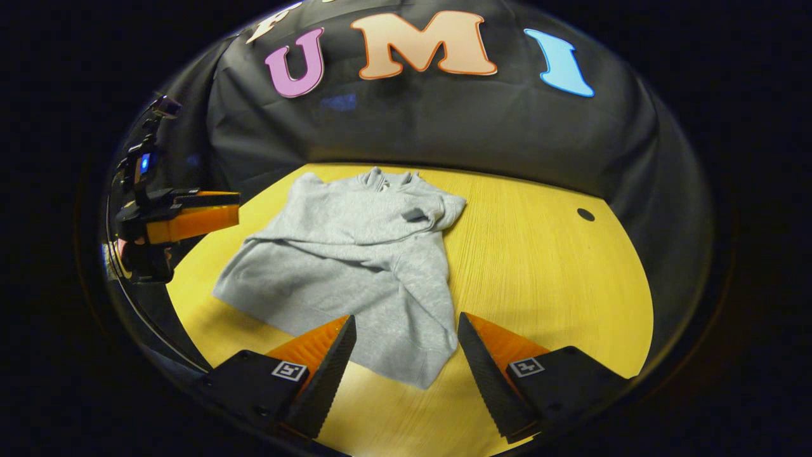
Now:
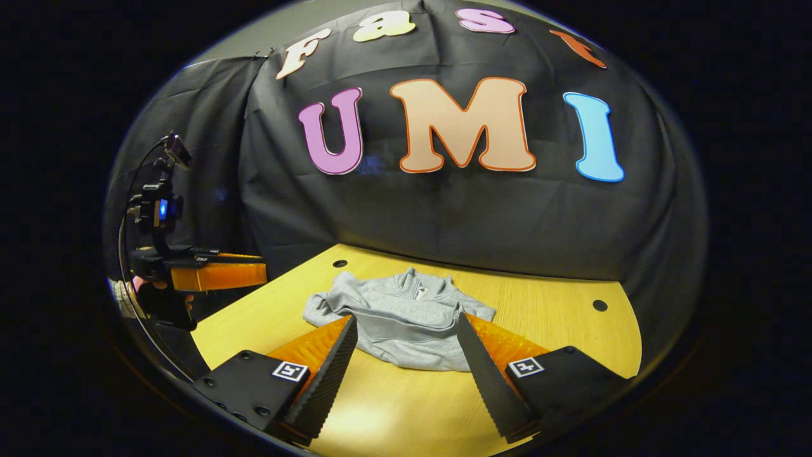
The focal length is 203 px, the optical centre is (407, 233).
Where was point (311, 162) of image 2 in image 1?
[275, 92]
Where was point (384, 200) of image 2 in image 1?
[347, 109]
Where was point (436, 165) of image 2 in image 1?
[395, 71]
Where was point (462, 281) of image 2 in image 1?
[429, 176]
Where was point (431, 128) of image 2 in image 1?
[390, 45]
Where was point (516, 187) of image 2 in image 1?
[478, 89]
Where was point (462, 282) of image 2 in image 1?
[429, 176]
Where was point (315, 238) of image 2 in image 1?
[284, 162]
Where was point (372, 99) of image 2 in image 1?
[333, 34]
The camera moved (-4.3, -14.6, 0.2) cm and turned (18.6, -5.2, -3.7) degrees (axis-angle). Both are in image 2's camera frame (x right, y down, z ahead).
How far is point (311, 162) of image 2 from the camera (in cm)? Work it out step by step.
Same point in image 1: (275, 92)
Lens distortion: too large to triangulate
Depth ≈ 69.0 cm
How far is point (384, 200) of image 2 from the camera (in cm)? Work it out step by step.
Same point in image 1: (347, 109)
Lens distortion: too large to triangulate
Depth ≈ 65.4 cm
